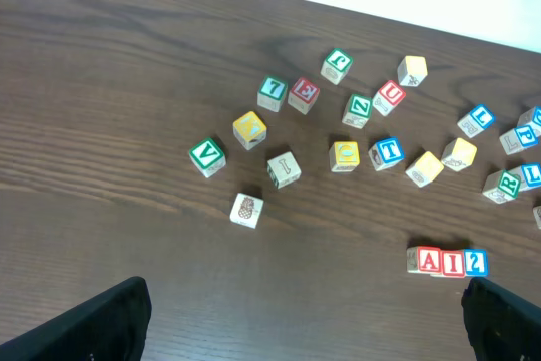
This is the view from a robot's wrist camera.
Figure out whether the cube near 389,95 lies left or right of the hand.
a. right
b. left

a

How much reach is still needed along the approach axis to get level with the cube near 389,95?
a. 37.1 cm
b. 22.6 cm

a

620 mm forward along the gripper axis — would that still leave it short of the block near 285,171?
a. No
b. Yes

a

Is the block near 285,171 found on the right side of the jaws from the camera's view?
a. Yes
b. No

b

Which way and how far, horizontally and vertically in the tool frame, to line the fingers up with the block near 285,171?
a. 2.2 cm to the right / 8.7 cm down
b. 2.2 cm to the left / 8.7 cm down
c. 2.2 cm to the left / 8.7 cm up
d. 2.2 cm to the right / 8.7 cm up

b

